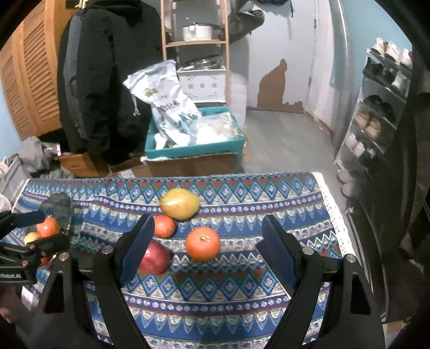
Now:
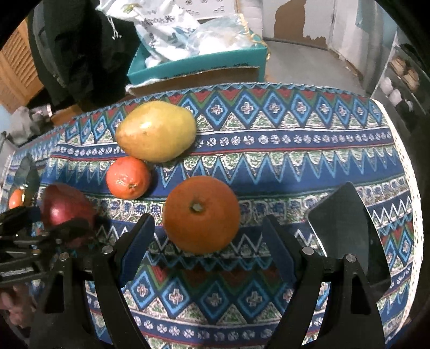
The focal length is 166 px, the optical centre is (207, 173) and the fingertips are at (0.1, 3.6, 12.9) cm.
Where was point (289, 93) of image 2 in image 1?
[250, 181]
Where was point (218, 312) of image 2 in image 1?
[211, 294]
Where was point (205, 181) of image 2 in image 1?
[205, 229]
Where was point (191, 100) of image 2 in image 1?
[195, 186]
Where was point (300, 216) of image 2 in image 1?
[252, 246]
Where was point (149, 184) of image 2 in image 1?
[174, 231]
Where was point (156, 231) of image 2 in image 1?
[176, 254]
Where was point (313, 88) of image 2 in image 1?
[266, 175]
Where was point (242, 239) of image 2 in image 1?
[221, 257]
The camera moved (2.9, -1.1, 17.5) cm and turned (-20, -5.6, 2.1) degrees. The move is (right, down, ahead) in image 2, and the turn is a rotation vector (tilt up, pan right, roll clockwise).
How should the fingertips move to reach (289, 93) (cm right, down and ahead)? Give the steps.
In image 1: (250, 181)
Lens distortion: too large to triangulate
Depth: about 18.0 cm
Right of the camera: about 10.7 cm
Down from the camera: about -10.5 cm
From the fingertips = (right, down, depth) - fingertips = (10.7, -10.5, 18.0) - (0.1, 3.6, 12.9) = (10.6, -14.1, 5.1) cm
Would closing now pinch that exact spot? no
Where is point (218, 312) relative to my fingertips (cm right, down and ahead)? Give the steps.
In image 1: (211, 294)
Lens distortion: large, but it mostly cancels out here
Without the rotation = (211, 294) rotated by (20, 5.6, -2.1) degrees = (228, 221)
Shift in y = 221 - 312 = -91 px
Pixels from centre = 221 - 173 = 48 px
Depth = (focal length * move down - pixels from centre * move ahead) / shift = (166 * (-1.1) - 48 * 17.5) / (-91) = (-182.6 - 840) / (-91) = -1022.6 / (-91) = 11.2 cm
Right of the camera: about 1.0 cm
Down from the camera: about 12.7 cm
From the fingertips = (right, down, depth) - fingertips = (1.0, 12.7, 11.2) - (0.1, 3.6, 12.9) = (0.9, 9.1, -1.7) cm
Would closing now pinch that exact spot? no
